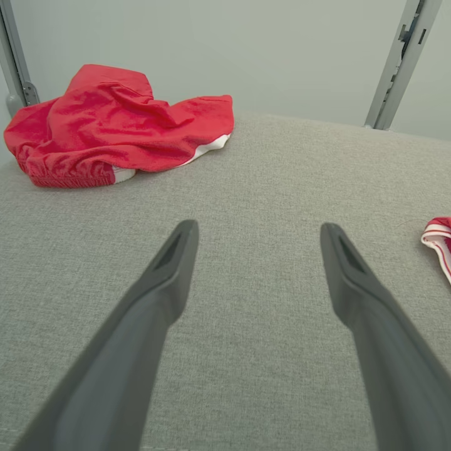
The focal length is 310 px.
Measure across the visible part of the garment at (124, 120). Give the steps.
Real size ≈ 27.3 cm
Edge pixels: (4, 136), (232, 107)
Size in the image = sqrt((232 - 4)^2 + (136 - 107)^2) = 230 px
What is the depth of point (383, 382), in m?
0.063
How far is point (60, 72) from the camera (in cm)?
83.1
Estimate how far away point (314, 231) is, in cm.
28.3
